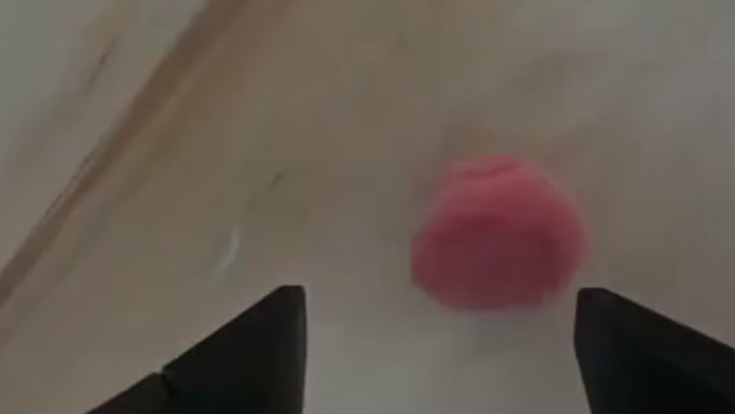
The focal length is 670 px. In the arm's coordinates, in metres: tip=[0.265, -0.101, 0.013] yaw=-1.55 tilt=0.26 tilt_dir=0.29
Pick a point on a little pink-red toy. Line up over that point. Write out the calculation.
Little pink-red toy: pixel (504, 239)
Going straight down, the gripper lands at: (442, 307)
Offset right in the picture: about 0.011 m
Offset up in the picture: about 0.013 m
Picture right, in the arm's axes = (cos(yaw), sin(yaw)) = (cos(-1.55), sin(-1.55)) = (0.021, -1.000)
Picture up, in the arm's axes = (-sin(yaw), cos(yaw)) = (1.000, 0.021)
Move = offset right * picture right + offset up * picture up = 0.011 * (0.021, -1.000) + 0.013 * (1.000, 0.021) = (0.013, -0.011) m
Goal = tip + move = (0.265, -0.101) + (0.013, -0.011) = (0.278, -0.112) m
Distance to move = sqrt(0.013^2 + (-0.011)^2) = 0.017 m
Lined up already (within 0.02 m)? 0.017 < 0.02, so yes
